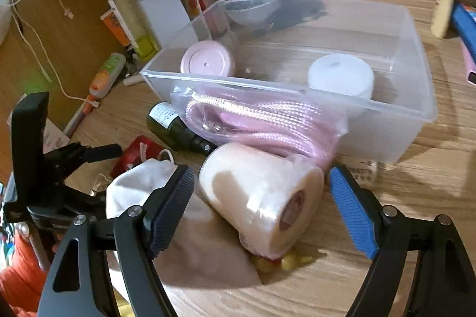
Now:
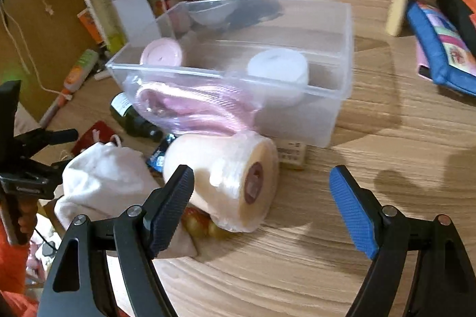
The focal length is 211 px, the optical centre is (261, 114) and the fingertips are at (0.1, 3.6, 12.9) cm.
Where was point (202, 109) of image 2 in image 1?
[267, 127]
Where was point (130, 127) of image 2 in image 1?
[175, 140]
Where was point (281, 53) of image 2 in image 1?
[341, 59]
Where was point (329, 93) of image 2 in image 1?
[414, 114]
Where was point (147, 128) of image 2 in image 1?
[199, 143]
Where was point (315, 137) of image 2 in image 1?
[387, 155]
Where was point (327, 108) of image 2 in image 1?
[408, 128]
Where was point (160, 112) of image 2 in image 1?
[218, 129]
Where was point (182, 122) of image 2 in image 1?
[243, 140]
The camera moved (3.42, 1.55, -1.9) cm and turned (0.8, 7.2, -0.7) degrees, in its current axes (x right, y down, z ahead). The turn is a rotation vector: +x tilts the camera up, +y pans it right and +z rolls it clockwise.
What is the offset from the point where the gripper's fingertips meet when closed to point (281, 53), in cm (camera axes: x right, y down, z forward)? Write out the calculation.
In image 1: (341, 59)
Lens distortion: too large to triangulate
Depth ≈ 22.2 cm
Right of the camera ≈ 2.3 cm
Down from the camera ≈ -6.7 cm
Offset = (right, down, depth) - fingertips = (2.3, -6.7, 22.2) - (0.1, 3.6, 12.9) = (2.2, -10.3, 9.3) cm
Between the fingers? no
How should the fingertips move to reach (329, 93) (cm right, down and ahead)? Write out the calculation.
In image 1: (414, 114)
Lens distortion: too large to triangulate
Depth ≈ 12.4 cm
Right of the camera ≈ 4.2 cm
Down from the camera ≈ -1.3 cm
Offset = (right, down, depth) - fingertips = (4.2, -1.3, 12.4) - (0.1, 3.6, 12.9) = (4.1, -4.9, -0.5) cm
Between the fingers? no
